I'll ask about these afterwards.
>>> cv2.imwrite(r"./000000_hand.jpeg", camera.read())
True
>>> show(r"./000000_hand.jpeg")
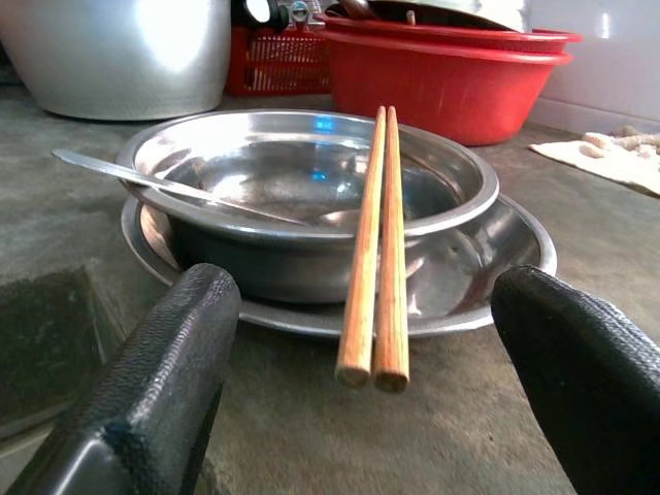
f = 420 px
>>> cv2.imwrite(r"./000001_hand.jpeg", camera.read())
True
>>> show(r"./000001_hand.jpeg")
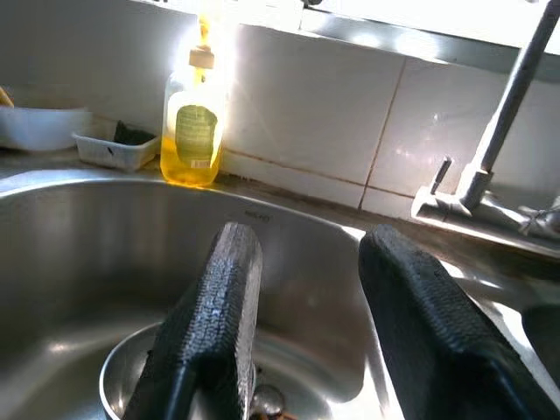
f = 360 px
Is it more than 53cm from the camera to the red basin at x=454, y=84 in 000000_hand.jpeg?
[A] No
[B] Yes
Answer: A
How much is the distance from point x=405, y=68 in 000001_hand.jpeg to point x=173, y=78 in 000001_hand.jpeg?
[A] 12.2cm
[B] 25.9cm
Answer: B
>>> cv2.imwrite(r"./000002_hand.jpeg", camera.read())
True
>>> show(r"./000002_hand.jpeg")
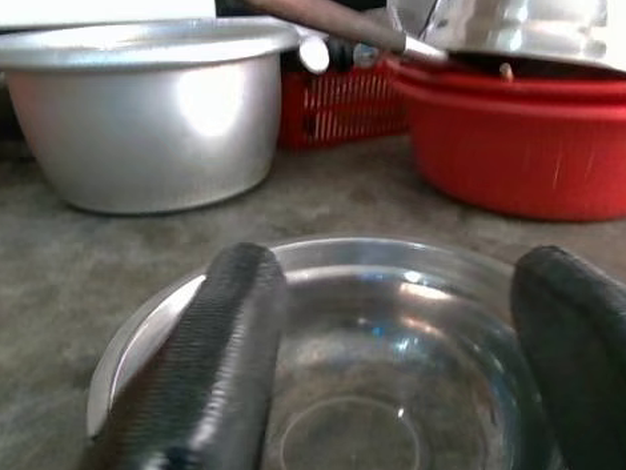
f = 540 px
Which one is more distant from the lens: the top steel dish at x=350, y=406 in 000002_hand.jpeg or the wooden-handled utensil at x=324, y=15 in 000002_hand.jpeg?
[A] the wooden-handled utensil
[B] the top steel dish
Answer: A
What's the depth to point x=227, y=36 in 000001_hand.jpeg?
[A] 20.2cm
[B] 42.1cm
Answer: B
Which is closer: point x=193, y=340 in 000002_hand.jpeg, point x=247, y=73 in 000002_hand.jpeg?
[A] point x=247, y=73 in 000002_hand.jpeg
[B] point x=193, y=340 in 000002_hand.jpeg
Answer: B
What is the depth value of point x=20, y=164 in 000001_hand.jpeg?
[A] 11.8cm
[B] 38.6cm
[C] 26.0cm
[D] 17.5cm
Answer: B
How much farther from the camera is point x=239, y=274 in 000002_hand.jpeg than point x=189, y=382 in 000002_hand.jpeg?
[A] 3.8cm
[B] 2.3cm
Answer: B
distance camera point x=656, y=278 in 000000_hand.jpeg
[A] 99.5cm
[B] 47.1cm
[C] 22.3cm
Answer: C
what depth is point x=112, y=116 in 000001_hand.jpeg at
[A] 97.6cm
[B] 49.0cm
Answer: B
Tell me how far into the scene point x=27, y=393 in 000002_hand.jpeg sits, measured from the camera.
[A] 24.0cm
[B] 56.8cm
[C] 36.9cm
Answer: A
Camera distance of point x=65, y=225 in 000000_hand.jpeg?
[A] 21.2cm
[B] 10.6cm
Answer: A
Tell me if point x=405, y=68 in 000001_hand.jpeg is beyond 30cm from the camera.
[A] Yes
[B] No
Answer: A
